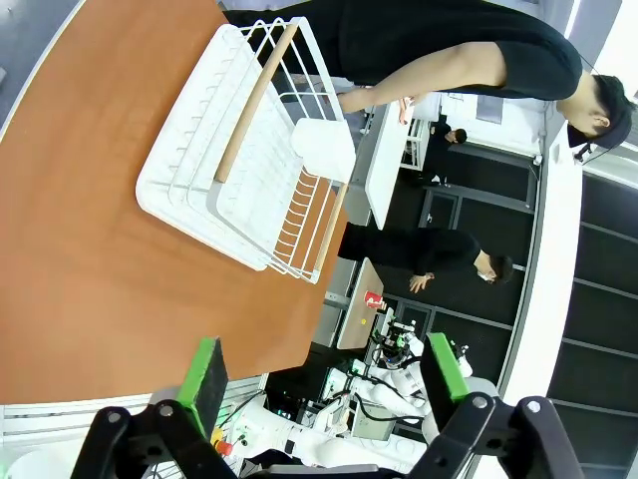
Input: Tell me the distance from the camera to pixel <561, 172>.
A) 4250 millimetres B) 2815 millimetres
Output: A) 4250 millimetres
Input: please estimate depth for pixel <583, 42>
A) 1827 millimetres B) 458 millimetres C) 915 millimetres
Output: A) 1827 millimetres
Input: Is pixel <200, 139> or pixel <22, 126> the nearer one?
A) pixel <22, 126> B) pixel <200, 139>
Output: A) pixel <22, 126>
Input: Could you figure out which of pixel <44, 393> and pixel <580, 275> is farther away?
A) pixel <44, 393> B) pixel <580, 275>
Output: B) pixel <580, 275>
Input: Give me the range from the camera to pixel <22, 245>.
A) 518 millimetres B) 278 millimetres C) 80 millimetres D) 149 millimetres
Output: B) 278 millimetres
Input: How far apart, point to point, are pixel <580, 275> and pixel <22, 245>?
A) 38563 millimetres B) 10404 millimetres C) 20030 millimetres D) 5404 millimetres
Output: D) 5404 millimetres
